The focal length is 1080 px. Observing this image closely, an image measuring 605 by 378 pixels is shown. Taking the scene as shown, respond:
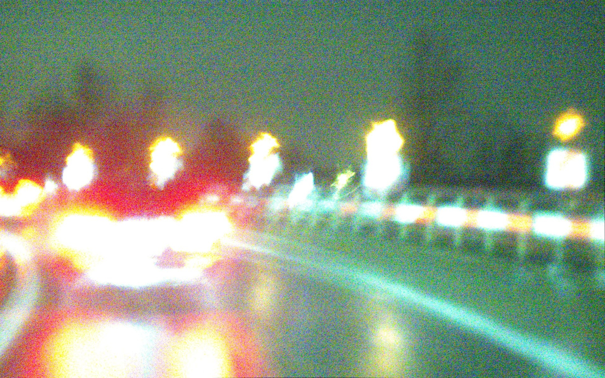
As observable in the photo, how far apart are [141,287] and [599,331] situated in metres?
4.96

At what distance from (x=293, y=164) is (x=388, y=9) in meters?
8.59

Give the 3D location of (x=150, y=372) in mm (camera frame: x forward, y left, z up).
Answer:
(10838, 1503, -1869)

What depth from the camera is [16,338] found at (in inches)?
422

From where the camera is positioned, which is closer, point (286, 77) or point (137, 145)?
point (286, 77)

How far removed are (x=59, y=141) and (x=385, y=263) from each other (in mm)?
24539

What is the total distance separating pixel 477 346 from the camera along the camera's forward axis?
10573 mm

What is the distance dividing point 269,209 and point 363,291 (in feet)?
48.7

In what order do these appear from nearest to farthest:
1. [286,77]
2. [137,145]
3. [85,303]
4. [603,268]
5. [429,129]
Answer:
[85,303], [603,268], [429,129], [286,77], [137,145]

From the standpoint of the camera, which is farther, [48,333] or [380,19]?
[380,19]

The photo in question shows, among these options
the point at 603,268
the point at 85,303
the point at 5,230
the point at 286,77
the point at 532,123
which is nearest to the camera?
the point at 85,303

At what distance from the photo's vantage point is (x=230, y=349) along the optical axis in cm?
1068

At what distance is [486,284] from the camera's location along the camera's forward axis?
1698 centimetres

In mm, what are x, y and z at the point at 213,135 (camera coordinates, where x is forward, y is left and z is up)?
(39293, 3161, 1810)

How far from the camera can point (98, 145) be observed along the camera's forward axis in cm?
4584

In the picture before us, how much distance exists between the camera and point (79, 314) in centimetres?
1094

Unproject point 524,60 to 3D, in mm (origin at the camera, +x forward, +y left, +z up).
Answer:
(16698, -3465, 1911)

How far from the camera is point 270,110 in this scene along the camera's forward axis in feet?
105

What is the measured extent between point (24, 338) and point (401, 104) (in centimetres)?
1503

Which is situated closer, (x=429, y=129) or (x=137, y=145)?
(x=429, y=129)

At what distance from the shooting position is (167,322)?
1092 cm

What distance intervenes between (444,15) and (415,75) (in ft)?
4.88

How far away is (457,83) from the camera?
24.3 meters
